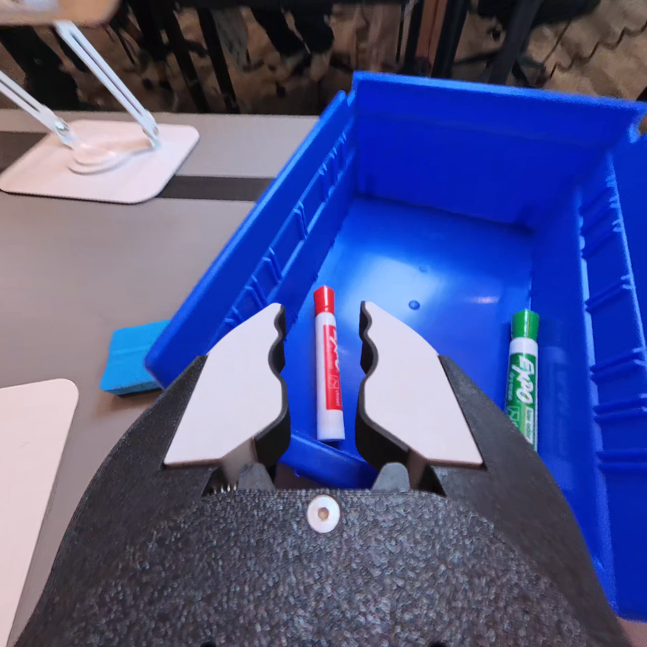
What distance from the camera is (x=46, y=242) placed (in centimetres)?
29.8

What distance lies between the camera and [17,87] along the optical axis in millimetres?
326

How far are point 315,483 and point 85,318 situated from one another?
24.9cm

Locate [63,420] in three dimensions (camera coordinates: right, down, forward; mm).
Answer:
(-194, 72, 202)

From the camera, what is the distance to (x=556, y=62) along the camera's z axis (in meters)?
2.033

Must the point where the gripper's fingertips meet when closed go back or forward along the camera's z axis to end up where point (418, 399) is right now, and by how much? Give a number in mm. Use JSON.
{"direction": "back", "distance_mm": 67}

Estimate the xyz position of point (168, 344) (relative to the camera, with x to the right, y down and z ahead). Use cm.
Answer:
(-6.7, 0.9, 11.8)

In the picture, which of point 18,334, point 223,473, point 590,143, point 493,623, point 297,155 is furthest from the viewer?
point 18,334

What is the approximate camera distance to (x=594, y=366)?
0.488ft

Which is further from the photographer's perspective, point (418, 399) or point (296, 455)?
point (296, 455)

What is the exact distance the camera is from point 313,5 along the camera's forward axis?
1082 millimetres

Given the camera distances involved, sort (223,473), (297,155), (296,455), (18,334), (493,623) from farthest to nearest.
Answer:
1. (18,334)
2. (297,155)
3. (296,455)
4. (223,473)
5. (493,623)

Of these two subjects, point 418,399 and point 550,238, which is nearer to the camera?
point 418,399

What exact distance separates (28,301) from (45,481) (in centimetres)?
17.6

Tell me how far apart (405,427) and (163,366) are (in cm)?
10.4

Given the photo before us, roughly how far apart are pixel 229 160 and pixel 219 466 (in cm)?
40.0

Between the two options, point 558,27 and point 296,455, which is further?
point 558,27

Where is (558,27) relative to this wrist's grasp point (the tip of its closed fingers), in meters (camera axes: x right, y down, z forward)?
(2.020, -2.531, 2.184)

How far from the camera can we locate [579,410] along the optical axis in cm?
14.9

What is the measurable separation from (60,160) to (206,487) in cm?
52.4

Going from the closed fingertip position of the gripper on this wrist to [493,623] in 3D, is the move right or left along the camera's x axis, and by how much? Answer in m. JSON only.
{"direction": "right", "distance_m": 0.024}

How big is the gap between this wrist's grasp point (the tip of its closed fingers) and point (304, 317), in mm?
93

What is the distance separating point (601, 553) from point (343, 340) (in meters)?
0.170

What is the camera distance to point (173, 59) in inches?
78.35

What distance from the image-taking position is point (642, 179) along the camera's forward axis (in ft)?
0.549

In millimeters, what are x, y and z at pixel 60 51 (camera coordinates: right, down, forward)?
(-2351, -2432, 2426)

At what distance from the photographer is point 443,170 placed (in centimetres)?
26.0
